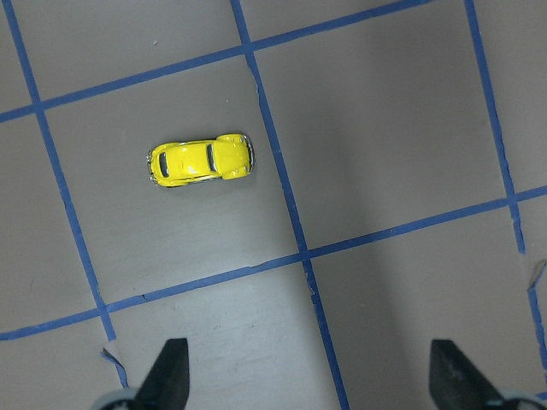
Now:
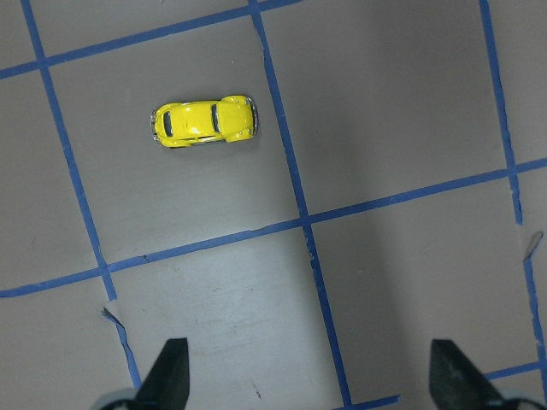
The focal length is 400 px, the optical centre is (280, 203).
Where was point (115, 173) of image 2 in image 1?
[113, 213]
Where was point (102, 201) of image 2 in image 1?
[100, 241]
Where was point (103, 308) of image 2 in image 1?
[103, 349]
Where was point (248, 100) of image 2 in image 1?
[243, 138]
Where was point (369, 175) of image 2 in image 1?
[367, 208]
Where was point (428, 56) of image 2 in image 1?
[423, 88]
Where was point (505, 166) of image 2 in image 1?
[505, 196]
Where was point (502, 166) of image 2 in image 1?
[502, 196]
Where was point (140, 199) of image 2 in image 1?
[138, 238]
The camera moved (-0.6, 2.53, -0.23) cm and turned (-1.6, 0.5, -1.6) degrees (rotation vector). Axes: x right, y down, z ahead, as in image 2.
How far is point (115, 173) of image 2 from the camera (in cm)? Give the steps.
Same point in image 1: (113, 213)
Lens distortion: small
Without the rotation = (113, 213) rotated by (1.6, -0.5, 1.6) degrees = (109, 197)
Shift in y = 197 - 173 = 24 px
Pixels from centre = 197 - 203 = -6 px
Depth = (focal length × move down - pixels from centre × move ahead) / shift = (400 × 2.53 - (-6) × (-0.23)) / 24 = (1012 - 1.38) / 24 = 1010.62 / 24 = 42.1 cm
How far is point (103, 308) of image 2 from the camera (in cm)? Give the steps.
Same point in image 1: (103, 349)
Lens distortion: small
Without the rotation = (103, 349) rotated by (1.6, -0.5, 1.6) degrees = (97, 332)
Shift in y = 332 - 308 = 24 px
Pixels from centre = 332 - 203 = 129 px
Depth = (focal length × move down - pixels from centre × move ahead) / shift = (400 × 2.53 - 129 × (-0.23)) / 24 = (1012 - (-29.67)) / 24 = 1041.67 / 24 = 43.4 cm
